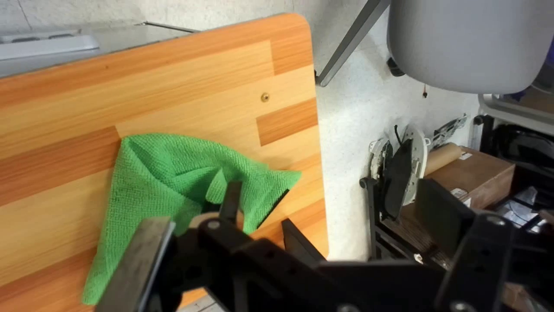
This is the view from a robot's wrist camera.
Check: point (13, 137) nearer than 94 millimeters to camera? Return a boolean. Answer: False
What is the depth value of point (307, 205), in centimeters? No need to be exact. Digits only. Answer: 35
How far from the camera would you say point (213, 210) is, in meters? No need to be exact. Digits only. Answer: 0.27
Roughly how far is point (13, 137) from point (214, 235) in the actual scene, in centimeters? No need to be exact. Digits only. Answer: 18
